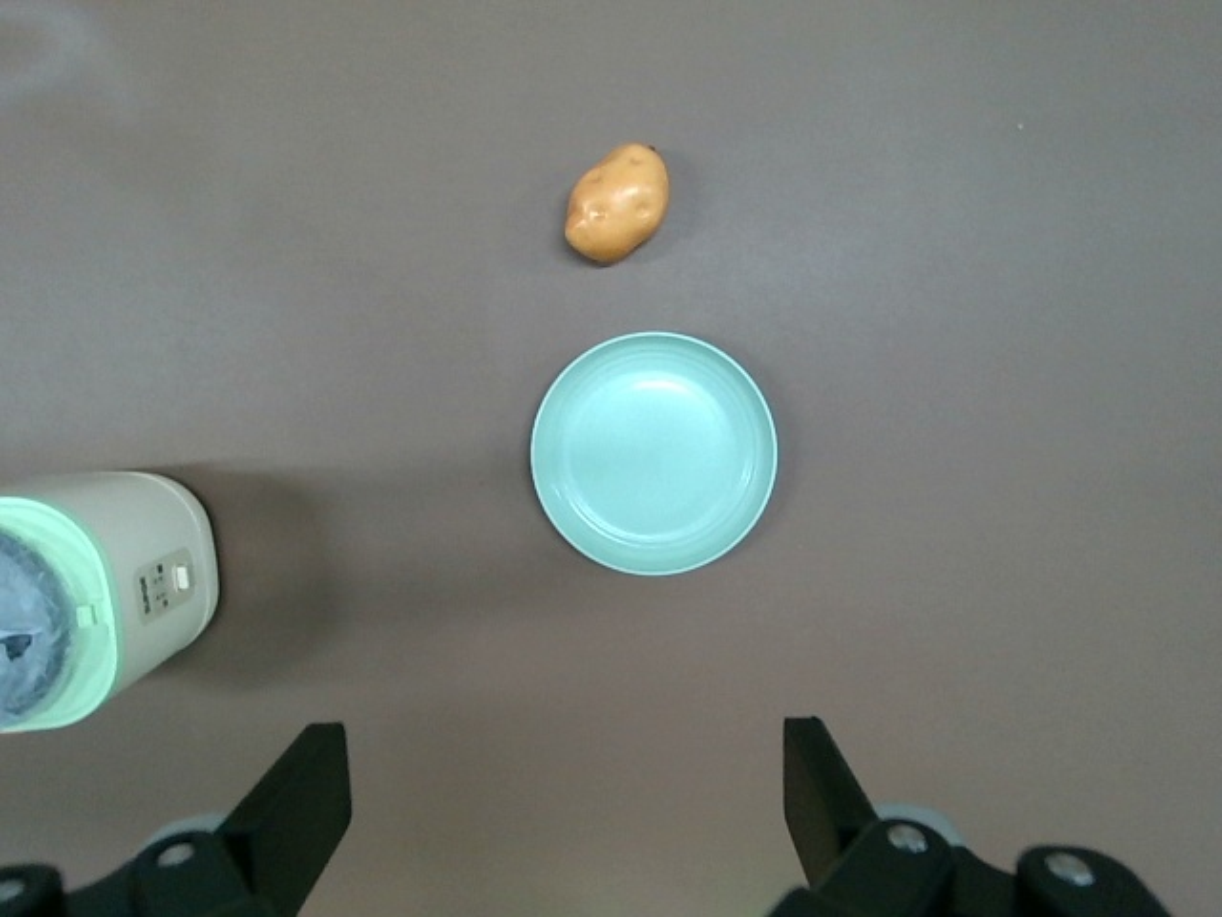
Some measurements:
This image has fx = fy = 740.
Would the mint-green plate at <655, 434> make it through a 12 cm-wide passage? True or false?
false
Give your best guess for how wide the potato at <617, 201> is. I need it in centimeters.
9.0 cm
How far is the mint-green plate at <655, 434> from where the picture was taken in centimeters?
60.5 cm
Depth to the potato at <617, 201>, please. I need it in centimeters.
54.1 cm
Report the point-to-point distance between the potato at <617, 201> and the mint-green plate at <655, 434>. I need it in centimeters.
18.4 cm
